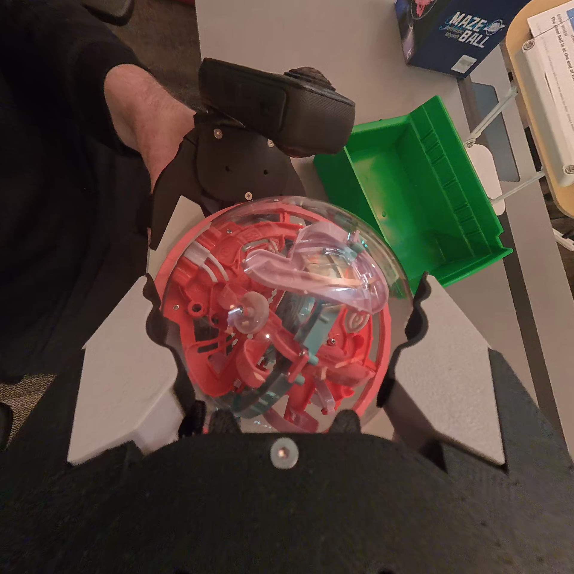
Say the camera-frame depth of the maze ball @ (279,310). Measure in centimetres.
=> 12.7 cm.
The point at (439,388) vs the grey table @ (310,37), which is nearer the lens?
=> The point at (439,388).
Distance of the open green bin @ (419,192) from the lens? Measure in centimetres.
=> 46.7 cm.
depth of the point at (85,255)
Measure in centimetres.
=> 33.5 cm.
